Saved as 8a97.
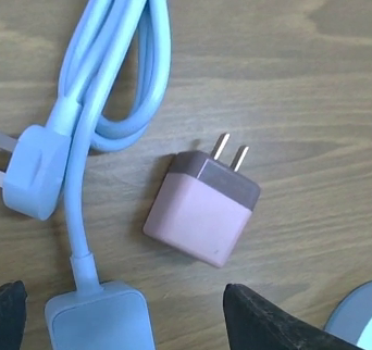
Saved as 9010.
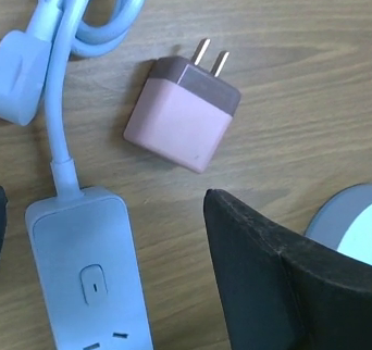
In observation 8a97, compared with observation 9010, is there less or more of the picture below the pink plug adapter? less
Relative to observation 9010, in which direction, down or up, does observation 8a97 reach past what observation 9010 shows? up
